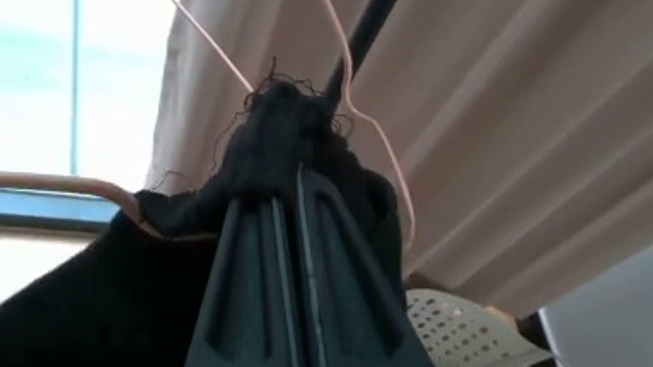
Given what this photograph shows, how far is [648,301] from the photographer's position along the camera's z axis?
136.7cm

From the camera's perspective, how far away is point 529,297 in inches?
60.75

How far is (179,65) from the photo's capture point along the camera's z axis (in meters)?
0.768

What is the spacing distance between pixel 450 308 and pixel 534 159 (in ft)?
1.578

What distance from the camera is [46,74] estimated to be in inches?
43.22

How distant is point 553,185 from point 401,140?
0.309 meters

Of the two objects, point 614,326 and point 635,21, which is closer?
point 635,21

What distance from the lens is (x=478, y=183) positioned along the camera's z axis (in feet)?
3.259

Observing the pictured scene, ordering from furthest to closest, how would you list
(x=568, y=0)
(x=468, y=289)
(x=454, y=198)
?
1. (x=468, y=289)
2. (x=454, y=198)
3. (x=568, y=0)

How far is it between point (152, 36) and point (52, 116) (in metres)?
0.343

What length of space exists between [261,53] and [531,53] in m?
0.356

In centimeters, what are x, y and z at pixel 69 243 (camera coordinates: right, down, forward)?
(-65.9, 15.1, 131.2)

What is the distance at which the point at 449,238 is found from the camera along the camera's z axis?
3.683 feet

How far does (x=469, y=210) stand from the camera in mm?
1054

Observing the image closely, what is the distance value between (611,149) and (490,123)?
0.225m

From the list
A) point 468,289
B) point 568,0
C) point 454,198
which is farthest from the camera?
point 468,289

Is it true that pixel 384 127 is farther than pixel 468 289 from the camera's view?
No

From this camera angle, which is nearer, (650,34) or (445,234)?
(650,34)

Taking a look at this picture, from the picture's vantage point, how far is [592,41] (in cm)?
76.8

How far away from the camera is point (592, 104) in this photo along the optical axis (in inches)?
33.68

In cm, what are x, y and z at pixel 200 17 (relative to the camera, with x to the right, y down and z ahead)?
(-16.6, -21.4, 70.2)

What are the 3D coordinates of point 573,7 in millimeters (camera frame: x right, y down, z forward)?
(292, -211, 721)

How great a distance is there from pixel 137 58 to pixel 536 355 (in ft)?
3.482
